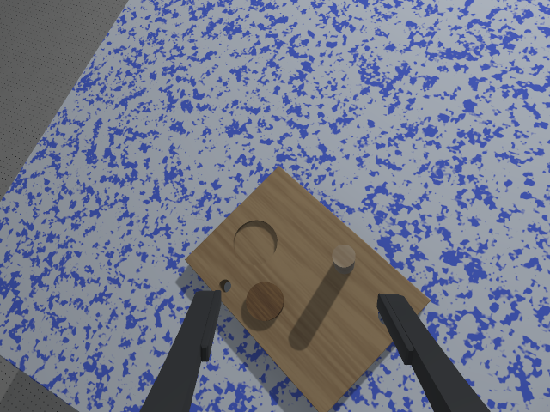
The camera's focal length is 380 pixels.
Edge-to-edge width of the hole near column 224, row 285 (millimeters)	11 mm
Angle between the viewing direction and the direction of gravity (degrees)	19 deg
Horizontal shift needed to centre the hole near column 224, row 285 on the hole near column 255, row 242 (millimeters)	45 mm
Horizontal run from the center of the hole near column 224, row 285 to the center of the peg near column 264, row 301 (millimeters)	38 mm
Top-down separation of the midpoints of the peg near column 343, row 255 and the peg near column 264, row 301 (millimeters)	71 mm
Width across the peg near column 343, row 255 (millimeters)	16 mm
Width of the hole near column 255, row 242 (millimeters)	39 mm
